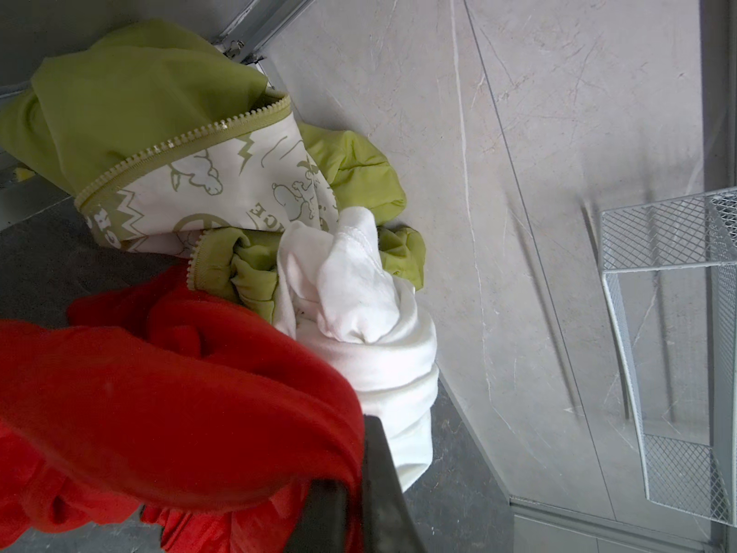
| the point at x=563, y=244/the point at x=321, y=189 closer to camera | the point at x=321, y=189 |
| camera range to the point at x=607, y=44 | 11 in |
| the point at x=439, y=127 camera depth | 15 in |
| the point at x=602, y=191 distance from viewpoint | 14 in |
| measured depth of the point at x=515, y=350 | 22 in |
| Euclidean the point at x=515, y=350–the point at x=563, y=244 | 9 in |
